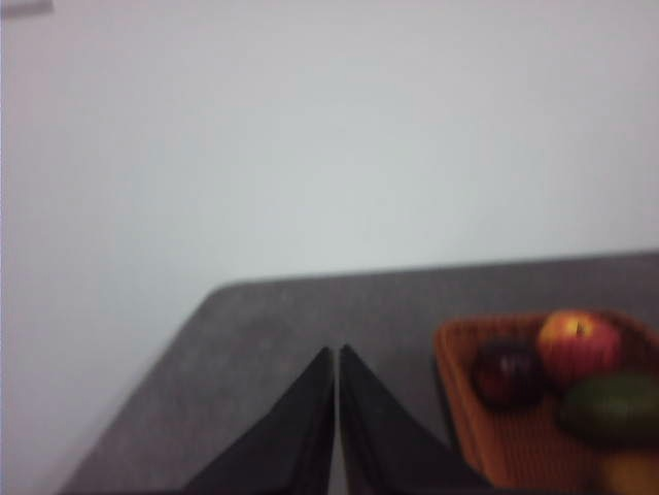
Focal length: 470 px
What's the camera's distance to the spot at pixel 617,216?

Depth: 74.1 centimeters.

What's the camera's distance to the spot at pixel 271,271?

Depth: 77.7 centimeters.

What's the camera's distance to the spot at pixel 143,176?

Depth: 72.4 centimeters.

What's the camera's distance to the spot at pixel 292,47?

Depth: 66.0 centimeters.

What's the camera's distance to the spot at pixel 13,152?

Depth: 70.9 centimeters.

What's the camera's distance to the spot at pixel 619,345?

Depth: 39.7 centimeters.

